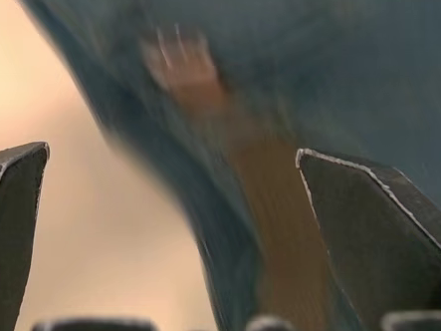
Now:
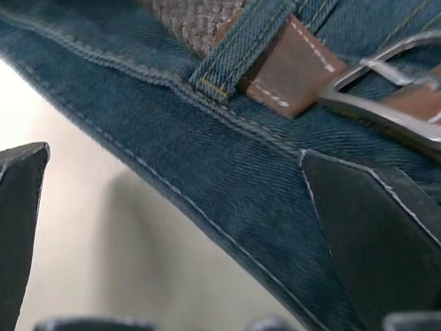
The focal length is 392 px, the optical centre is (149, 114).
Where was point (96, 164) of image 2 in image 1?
[53, 76]
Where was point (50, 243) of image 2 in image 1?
[24, 104]
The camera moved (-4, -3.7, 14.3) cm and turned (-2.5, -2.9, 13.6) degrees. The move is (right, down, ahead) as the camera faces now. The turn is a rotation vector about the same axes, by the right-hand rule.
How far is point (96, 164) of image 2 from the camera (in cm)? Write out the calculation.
Match in image 1: (53, 76)
Lens distortion: small
With the camera's turn undone = (53, 76) rotated by (2.5, 2.9, -13.6) degrees = (65, 81)
Parallax in y = 81 - 164 = -83 px
Pixels from centre = 81 - 114 = -33 px
Depth = (focal length * move down - pixels from centre * move ahead) / parallax = (392 * (-3.7) - (-33) * 14.3) / (-83) = (-1450.4 - (-471.9)) / (-83) = -978.5 / (-83) = 11.8 cm
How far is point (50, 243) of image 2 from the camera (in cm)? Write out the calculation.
Match in image 1: (24, 104)
Lens distortion: small
With the camera's turn undone = (24, 104) rotated by (2.5, 2.9, -13.6) degrees = (44, 114)
Parallax in y = 114 - 243 = -129 px
Pixels from centre = 114 - 114 = 0 px
Depth = (focal length * move down - pixels from centre * move ahead) / parallax = (392 * (-3.7) - 0 * 14.3) / (-129) = (-1450.4 - 0) / (-129) = -1450.4 / (-129) = 11.2 cm
